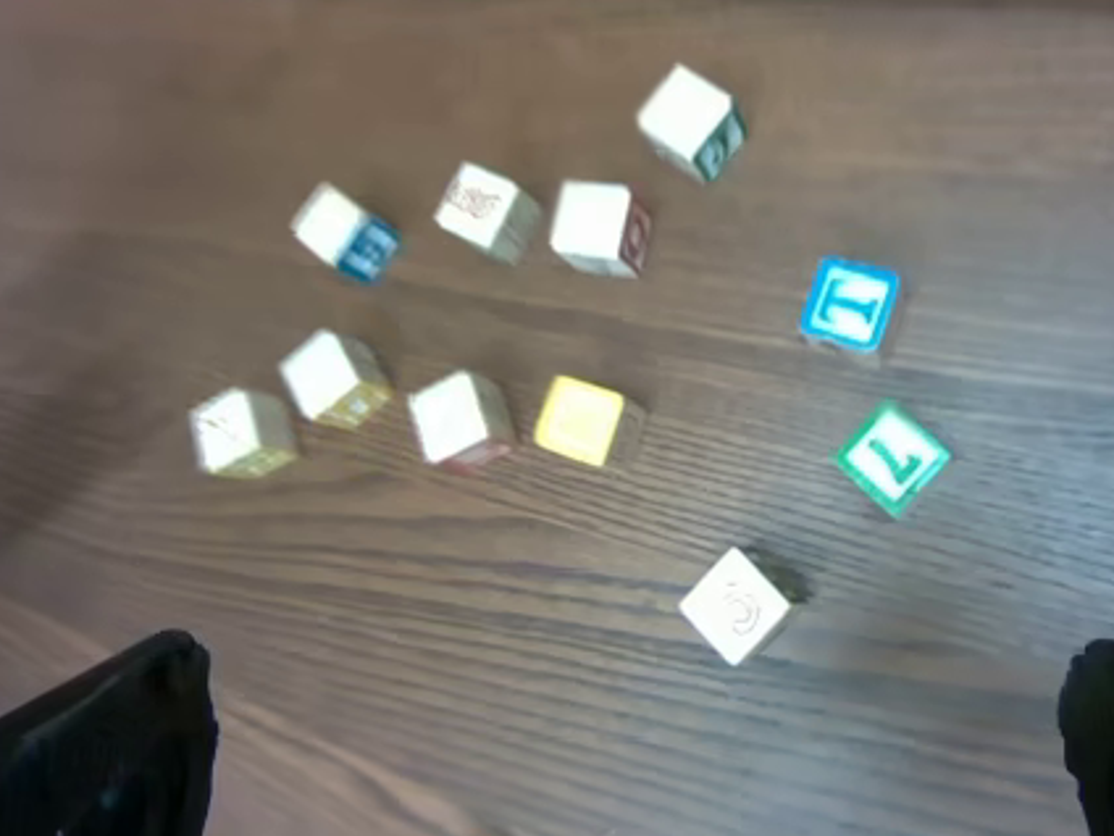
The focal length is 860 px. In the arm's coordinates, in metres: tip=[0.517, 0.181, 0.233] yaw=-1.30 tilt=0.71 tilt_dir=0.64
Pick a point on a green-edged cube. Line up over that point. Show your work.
Green-edged cube: pixel (894, 458)
Going straight down, the gripper lands at: (846, 599)
Gap right in the image: about 0.021 m
Gap up in the image: about 0.048 m
Image right, in the arm's axes = (cos(yaw), sin(yaw)) = (cos(-1.30), sin(-1.30)) = (0.267, -0.964)
Image up, in the arm's axes = (-sin(yaw), cos(yaw)) = (0.964, 0.267)
Move = gap right * image right + gap up * image up = 0.021 * (0.267, -0.964) + 0.048 * (0.964, 0.267) = (0.052, -0.007) m
Target = tip + move = (0.517, 0.181) + (0.052, -0.007) = (0.569, 0.174) m
Length of the move = sqrt(0.052^2 + (-0.007)^2) = 0.052 m
Lined up before the move (within 0.02 m)? 0.052 >= 0.02, so no
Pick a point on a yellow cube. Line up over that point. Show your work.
Yellow cube: pixel (592, 419)
Going straight down, the gripper lands at: (846, 599)
Gap right in the image: about -0.092 m
Gap up in the image: about 0.067 m
Image right, in the arm's axes = (cos(yaw), sin(yaw)) = (cos(-1.30), sin(-1.30)) = (0.267, -0.964)
Image up, in the arm's axes = (-sin(yaw), cos(yaw)) = (0.964, 0.267)
Move = gap right * image right + gap up * image up = -0.092 * (0.267, -0.964) + 0.067 * (0.964, 0.267) = (0.040, 0.107) m
Target = tip + move = (0.517, 0.181) + (0.040, 0.107) = (0.557, 0.288) m
Length of the move = sqrt(0.040^2 + 0.107^2) = 0.114 m
Lined up before the move (within 0.02 m)? 0.114 >= 0.02, so no
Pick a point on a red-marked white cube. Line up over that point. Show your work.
Red-marked white cube: pixel (602, 224)
Going straight down, the gripper lands at: (846, 599)
Gap right in the image: about -0.090 m
Gap up in the image: about 0.148 m
Image right, in the arm's axes = (cos(yaw), sin(yaw)) = (cos(-1.30), sin(-1.30)) = (0.267, -0.964)
Image up, in the arm's axes = (-sin(yaw), cos(yaw)) = (0.964, 0.267)
Move = gap right * image right + gap up * image up = -0.090 * (0.267, -0.964) + 0.148 * (0.964, 0.267) = (0.119, 0.126) m
Target = tip + move = (0.517, 0.181) + (0.119, 0.126) = (0.636, 0.307) m
Length of the move = sqrt(0.119^2 + 0.126^2) = 0.173 m
Lined up before the move (within 0.02 m)? 0.173 >= 0.02, so no
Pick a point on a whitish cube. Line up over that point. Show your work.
Whitish cube: pixel (692, 122)
Going straight down, the gripper lands at: (846, 599)
Gap right in the image: about -0.052 m
Gap up in the image: about 0.188 m
Image right, in the arm's axes = (cos(yaw), sin(yaw)) = (cos(-1.30), sin(-1.30)) = (0.267, -0.964)
Image up, in the arm's axes = (-sin(yaw), cos(yaw)) = (0.964, 0.267)
Move = gap right * image right + gap up * image up = -0.052 * (0.267, -0.964) + 0.188 * (0.964, 0.267) = (0.167, 0.100) m
Target = tip + move = (0.517, 0.181) + (0.167, 0.100) = (0.684, 0.281) m
Length of the move = sqrt(0.167^2 + 0.100^2) = 0.195 m
Lined up before the move (within 0.02 m)? 0.195 >= 0.02, so no
